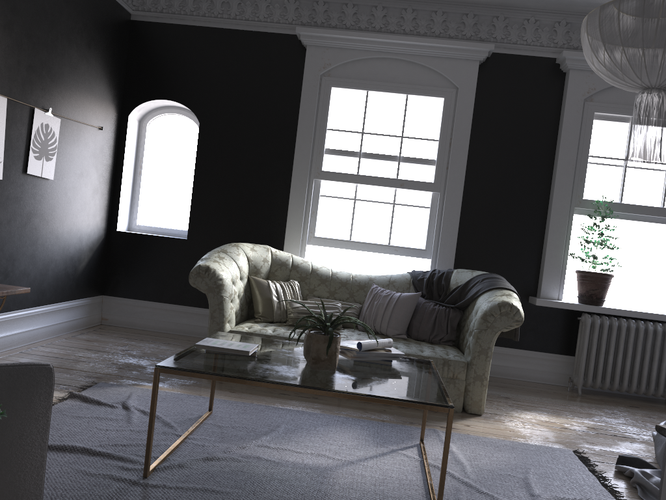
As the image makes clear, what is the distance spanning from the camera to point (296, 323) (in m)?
3.10

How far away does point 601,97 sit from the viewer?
602cm

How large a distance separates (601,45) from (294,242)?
390 cm

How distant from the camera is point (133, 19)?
650 centimetres

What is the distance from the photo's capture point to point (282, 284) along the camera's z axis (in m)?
5.48

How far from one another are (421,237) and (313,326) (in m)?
3.43

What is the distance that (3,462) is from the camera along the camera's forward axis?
5.46 feet

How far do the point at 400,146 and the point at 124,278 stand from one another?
345 centimetres

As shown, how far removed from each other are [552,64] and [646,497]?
449 centimetres

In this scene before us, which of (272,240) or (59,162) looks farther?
(272,240)

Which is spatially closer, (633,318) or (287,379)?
(287,379)

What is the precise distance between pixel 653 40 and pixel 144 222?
5.66 meters

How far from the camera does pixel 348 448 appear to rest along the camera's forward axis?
11.7 feet

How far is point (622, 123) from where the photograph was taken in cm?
601

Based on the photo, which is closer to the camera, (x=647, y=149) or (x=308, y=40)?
(x=647, y=149)

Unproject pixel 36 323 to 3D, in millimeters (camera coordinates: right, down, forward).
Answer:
(-2755, 573, 5362)

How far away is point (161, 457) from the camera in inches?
119

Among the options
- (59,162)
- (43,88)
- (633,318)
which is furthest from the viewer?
(633,318)

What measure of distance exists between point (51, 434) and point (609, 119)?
582cm

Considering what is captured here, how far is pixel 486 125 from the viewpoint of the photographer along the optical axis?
6.21m

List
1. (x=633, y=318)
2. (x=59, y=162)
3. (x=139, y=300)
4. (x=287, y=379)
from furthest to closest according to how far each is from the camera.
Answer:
(x=139, y=300), (x=633, y=318), (x=59, y=162), (x=287, y=379)

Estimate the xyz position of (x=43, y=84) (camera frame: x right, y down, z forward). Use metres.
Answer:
(-2.54, -1.55, 5.06)

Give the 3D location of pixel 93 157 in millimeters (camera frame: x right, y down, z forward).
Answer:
(-2517, -1088, 6056)
